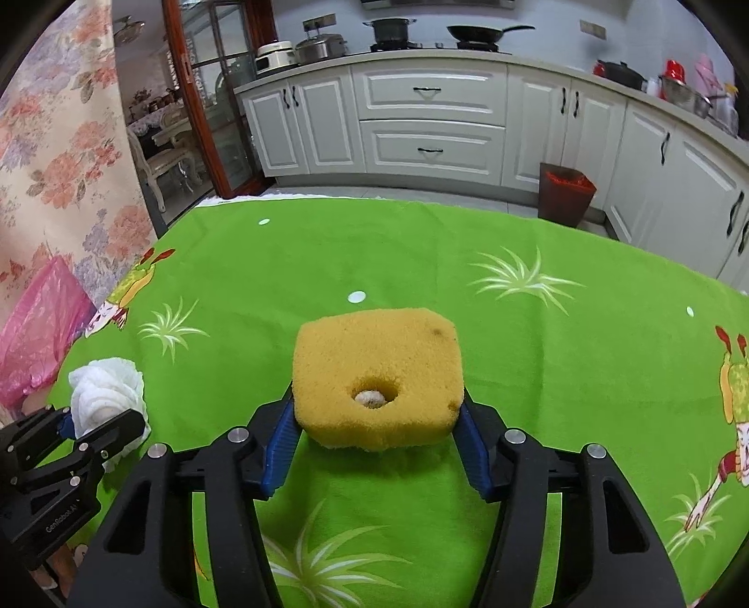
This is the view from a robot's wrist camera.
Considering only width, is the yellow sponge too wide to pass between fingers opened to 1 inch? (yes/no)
Yes
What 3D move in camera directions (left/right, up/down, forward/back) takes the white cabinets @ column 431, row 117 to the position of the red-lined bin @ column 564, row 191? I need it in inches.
Right 20.5 inches, down 16.9 inches and back 7.8 inches
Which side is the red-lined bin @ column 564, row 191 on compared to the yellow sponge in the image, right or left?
Right
